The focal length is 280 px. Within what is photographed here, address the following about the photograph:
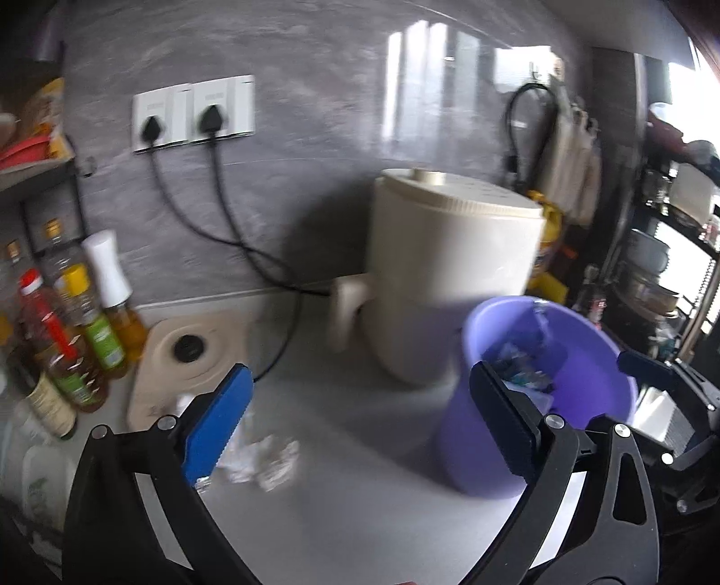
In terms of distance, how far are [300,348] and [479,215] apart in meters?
0.312

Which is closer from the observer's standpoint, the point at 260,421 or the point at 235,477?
the point at 235,477

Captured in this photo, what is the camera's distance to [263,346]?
0.405m

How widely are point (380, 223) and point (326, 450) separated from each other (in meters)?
0.274

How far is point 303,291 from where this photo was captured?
45.8 centimetres

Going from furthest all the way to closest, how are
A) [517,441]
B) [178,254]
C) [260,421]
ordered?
[178,254] > [260,421] > [517,441]

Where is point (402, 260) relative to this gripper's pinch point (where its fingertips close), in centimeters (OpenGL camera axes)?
(4.7, 6.5, -16.6)

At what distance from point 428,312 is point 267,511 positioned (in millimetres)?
276

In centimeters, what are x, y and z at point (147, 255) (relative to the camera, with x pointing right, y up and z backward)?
(-33.2, 5.3, -33.9)

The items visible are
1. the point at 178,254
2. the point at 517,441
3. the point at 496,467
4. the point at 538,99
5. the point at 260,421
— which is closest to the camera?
the point at 517,441

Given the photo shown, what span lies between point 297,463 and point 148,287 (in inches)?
14.16

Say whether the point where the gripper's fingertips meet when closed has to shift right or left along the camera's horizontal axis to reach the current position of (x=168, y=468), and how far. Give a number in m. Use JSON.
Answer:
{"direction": "left", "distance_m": 0.048}

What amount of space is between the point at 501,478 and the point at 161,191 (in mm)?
523

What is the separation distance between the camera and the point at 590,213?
514 millimetres

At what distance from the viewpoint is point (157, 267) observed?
0.355 meters

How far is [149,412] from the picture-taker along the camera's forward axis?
24.1 centimetres

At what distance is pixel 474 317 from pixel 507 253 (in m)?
0.092

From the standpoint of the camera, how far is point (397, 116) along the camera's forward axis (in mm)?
370

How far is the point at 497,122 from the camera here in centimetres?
42.2

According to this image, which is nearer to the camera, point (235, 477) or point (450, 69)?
point (235, 477)

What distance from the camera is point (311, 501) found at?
21.9 cm

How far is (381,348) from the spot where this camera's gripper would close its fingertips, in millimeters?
252

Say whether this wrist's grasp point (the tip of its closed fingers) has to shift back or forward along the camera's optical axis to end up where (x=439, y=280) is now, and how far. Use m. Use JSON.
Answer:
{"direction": "forward", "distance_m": 0.142}

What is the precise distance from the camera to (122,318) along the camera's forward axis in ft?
0.985

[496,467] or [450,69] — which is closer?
[496,467]

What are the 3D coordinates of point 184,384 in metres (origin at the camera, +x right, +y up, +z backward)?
(-0.226, -0.124, -0.291)

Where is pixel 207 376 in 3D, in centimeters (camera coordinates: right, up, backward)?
(-19.8, -11.4, -30.9)
